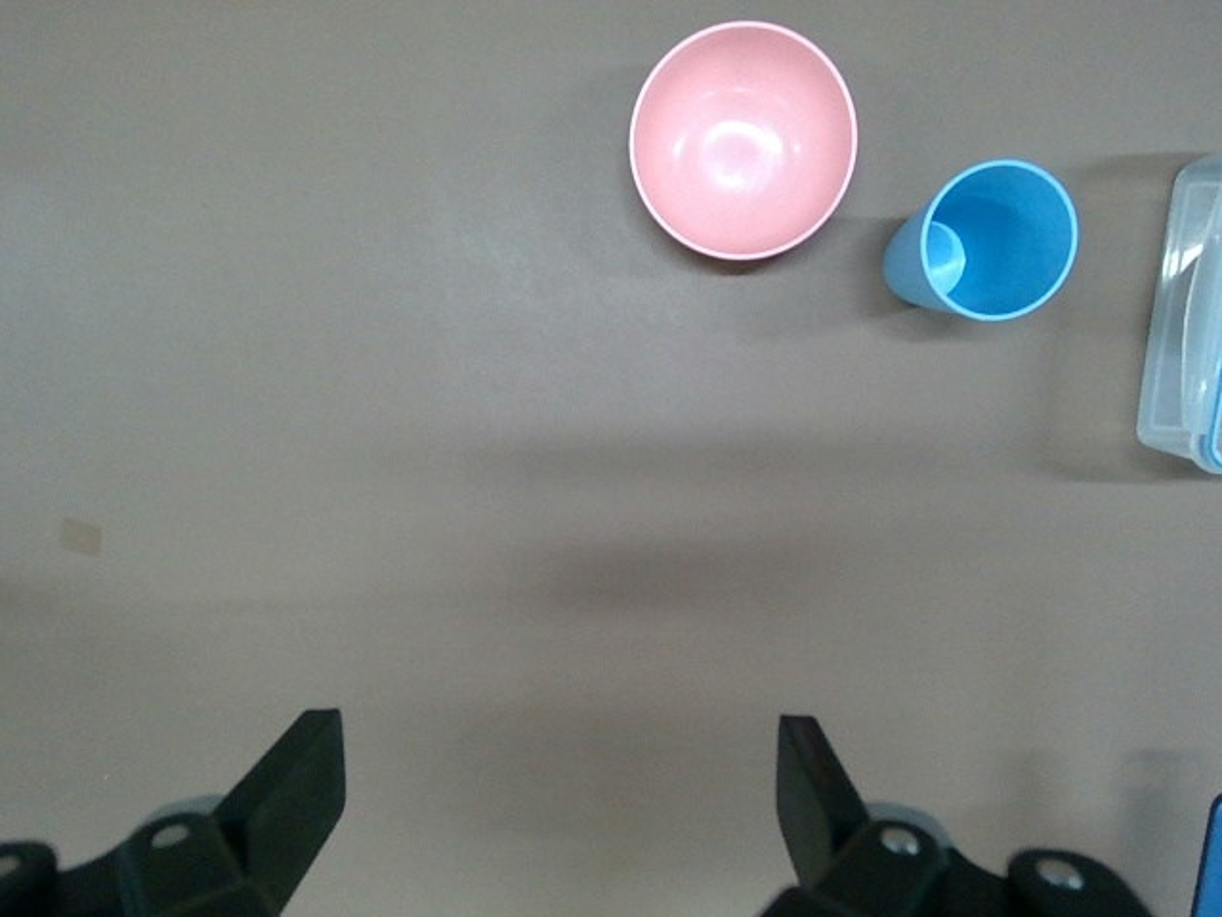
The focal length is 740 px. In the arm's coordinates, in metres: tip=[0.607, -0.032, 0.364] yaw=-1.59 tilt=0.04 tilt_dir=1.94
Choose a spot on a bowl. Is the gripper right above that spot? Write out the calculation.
Bowl: at (745, 119)
Spot straight below the gripper: (613, 479)
Offset right in the picture ~ 0.086 m
Offset up in the picture ~ 0.236 m
Picture right, in the arm's axes = (cos(yaw), sin(yaw)) = (cos(-1.59), sin(-1.59)) = (-0.019, -1.000)
Picture up, in the arm's axes = (-sin(yaw), cos(yaw)) = (1.000, -0.019)
Move = offset right * picture right + offset up * picture up = 0.086 * (-0.019, -1.000) + 0.236 * (1.000, -0.019) = (0.234, -0.090) m
New position = tip + move = (0.607, -0.032) + (0.234, -0.090) = (0.841, -0.122) m
Length of the move = sqrt(0.234**2 + (-0.090)**2) = 0.251 m
Lined up (within 0.02 m)? 0.251 >= 0.02, so no
